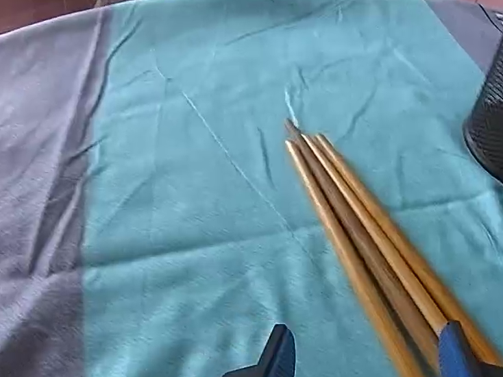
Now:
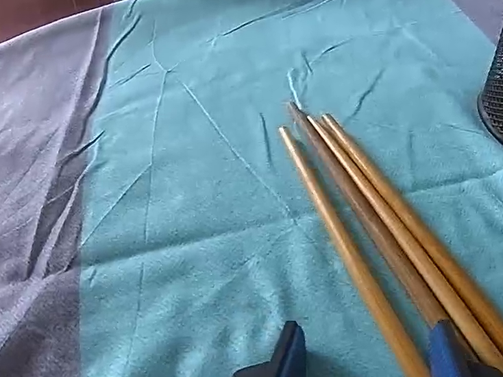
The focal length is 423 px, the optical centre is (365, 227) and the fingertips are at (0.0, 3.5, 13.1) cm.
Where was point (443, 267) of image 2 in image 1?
[427, 283]
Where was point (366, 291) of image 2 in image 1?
[360, 302]
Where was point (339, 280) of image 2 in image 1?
[333, 291]
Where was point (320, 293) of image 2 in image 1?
[316, 303]
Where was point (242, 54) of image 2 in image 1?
[241, 66]
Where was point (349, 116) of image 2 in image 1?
[343, 135]
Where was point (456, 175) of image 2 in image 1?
[441, 197]
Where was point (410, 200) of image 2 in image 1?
[398, 219]
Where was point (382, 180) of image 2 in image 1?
[370, 199]
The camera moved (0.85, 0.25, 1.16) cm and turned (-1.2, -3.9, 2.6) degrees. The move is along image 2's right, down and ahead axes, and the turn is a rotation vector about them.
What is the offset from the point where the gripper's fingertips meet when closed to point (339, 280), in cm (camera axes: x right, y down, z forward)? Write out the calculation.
Match in image 1: (333, 291)
Lens distortion: small
Corrected for the turn = (333, 291) rotated by (1.2, 3.9, -2.6) degrees = (365, 283)
Parallax in x = 365 − 339 = 26 px
Pixels from centre = 365 − 365 = 0 px
Depth = (focal length × move right − pixels from centre × move ahead) ÷ parallax = (423 × 0.85 − 0 × 1.16) ÷ 26 = (359.55 − 0) ÷ 26 = 359.55 ÷ 26 = 13.8 cm
Right of the camera = (x − centre x) × depth ÷ focal length = (339 − 365) × 13.8 ÷ 423 = -0.8 cm
Down from the camera = (y − centre y) × depth ÷ focal length = (280 − 227) × 13.8 ÷ 423 = 1.7 cm
Offset = (right, down, depth) − fingertips = (-0.8, 1.7, 13.8) − (0.0, 3.5, 13.1) = (-0.8, -1.8, 0.7) cm
Between the fingers? maybe
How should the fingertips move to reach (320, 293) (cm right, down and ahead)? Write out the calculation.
Match in image 1: (316, 303)
Lens distortion: small
Corrected for the turn = (316, 303) rotated by (1.2, 3.9, -2.6) degrees = (348, 295)
Parallax in x = 348 − 320 = 28 px
Pixels from centre = 348 − 365 = -17 px
Depth = (focal length × move right − pixels from centre × move ahead) ÷ parallax = (423 × 0.85 − (-17) × 1.16) ÷ 28 = (359.55 − (-19.72)) ÷ 28 = 379.27 ÷ 28 = 13.5 cm
Right of the camera = (x − centre x) × depth ÷ focal length = (320 − 365) × 13.5 ÷ 423 = -1.4 cm
Down from the camera = (y − centre y) × depth ÷ focal length = (293 − 227) × 13.5 ÷ 423 = 2.1 cm
Offset = (right, down, depth) − fingertips = (-1.4, 2.1, 13.5) − (0.0, 3.5, 13.1) = (-1.4, -1.4, 0.4) cm
Between the fingers? maybe
